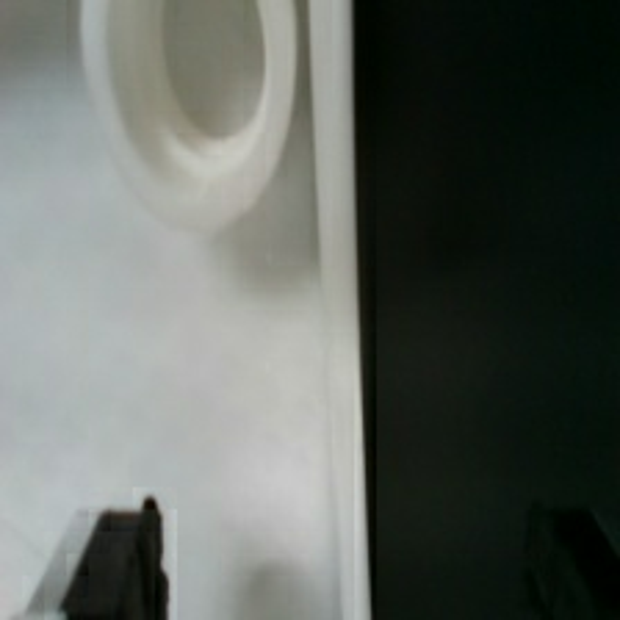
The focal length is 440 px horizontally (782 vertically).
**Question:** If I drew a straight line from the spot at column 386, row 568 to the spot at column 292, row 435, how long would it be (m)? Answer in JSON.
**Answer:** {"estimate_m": 0.037}

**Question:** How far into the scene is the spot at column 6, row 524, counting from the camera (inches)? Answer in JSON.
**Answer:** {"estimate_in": 4.7}

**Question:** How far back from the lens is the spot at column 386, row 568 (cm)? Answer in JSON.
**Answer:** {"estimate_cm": 12.6}

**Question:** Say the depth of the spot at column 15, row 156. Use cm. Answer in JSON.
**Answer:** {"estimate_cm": 9.6}

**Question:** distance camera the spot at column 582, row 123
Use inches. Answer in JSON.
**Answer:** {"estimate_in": 3.9}

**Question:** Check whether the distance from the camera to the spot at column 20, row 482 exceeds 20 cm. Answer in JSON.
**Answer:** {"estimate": false}

